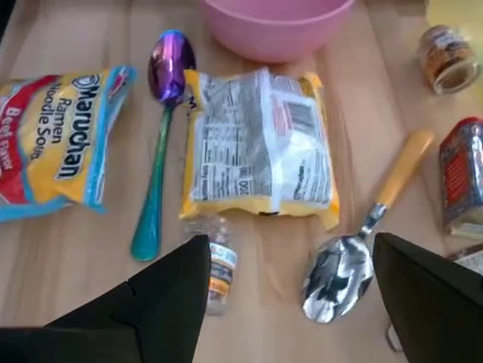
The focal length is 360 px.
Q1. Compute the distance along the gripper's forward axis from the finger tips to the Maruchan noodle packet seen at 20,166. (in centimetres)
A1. 11.8 cm

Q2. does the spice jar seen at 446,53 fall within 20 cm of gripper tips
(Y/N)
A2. N

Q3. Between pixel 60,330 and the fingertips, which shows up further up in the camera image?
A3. the fingertips

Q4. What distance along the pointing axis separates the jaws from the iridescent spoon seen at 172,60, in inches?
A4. 8.8 in

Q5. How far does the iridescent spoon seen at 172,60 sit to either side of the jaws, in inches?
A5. left by 3.6 in

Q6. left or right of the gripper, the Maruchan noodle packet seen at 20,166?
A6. left

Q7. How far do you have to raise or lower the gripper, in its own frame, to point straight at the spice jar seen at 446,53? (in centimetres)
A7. up by 6.1 cm

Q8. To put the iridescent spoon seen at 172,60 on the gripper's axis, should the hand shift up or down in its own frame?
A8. up

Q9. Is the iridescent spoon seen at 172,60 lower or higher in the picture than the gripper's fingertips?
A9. higher

